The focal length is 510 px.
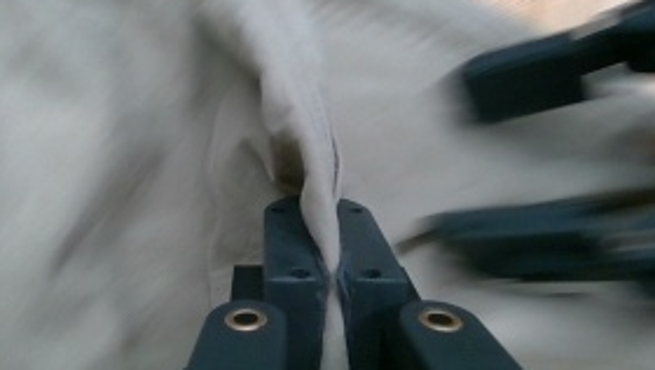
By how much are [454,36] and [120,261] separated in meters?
0.14

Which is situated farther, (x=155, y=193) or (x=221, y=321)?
(x=155, y=193)

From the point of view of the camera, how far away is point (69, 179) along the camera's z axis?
0.15m

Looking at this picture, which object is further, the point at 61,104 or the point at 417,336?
the point at 61,104

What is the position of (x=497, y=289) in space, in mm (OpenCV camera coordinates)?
(51, 32, 160)

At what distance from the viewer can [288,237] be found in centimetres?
9.5

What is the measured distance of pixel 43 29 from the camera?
0.17 meters

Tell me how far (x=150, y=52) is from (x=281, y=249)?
11.9 cm

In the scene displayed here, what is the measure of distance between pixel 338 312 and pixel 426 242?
0.287 ft

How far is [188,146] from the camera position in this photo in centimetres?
16.5

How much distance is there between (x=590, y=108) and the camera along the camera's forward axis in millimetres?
198

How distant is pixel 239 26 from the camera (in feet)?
0.55

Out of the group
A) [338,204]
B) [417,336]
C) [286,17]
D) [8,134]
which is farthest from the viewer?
[286,17]

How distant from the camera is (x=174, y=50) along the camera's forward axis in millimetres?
178

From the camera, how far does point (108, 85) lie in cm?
16.8

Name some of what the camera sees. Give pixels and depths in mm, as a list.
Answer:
- cloth (3, 165): 149 mm

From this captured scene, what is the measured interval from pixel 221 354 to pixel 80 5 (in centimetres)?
16.6

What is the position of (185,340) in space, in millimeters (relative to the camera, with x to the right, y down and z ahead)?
(-38, 42, 131)
